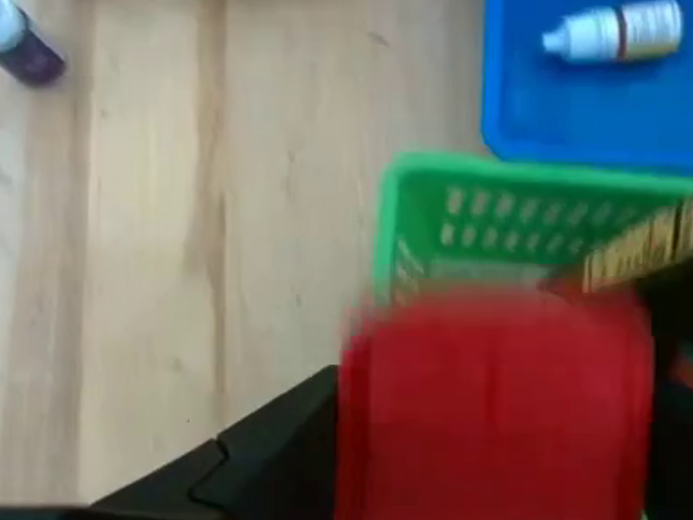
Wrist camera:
Operator: Of the spot at <408, 327> and the spot at <325, 143>, is the latter farther from the camera?
A: No
B: Yes
Robot: B
Operator: Which is farther out, the spot at <385, 513> or the spot at <6, 174>?
A: the spot at <6, 174>
B: the spot at <385, 513>
Robot: A
Operator: Which is at a greater distance from the camera, the spot at <443, 380> or the spot at <46, 185>?
A: the spot at <46, 185>
B: the spot at <443, 380>
Robot: A
Operator: Range to the spot at <471, 482>?
A: 8 centimeters
B: 5 centimeters
Robot: A
Operator: How far do you reckon the spot at <443, 380> is from the spot at <6, 174>?
A: 42 centimeters
B: 90 centimeters
C: 20 centimeters
Robot: C
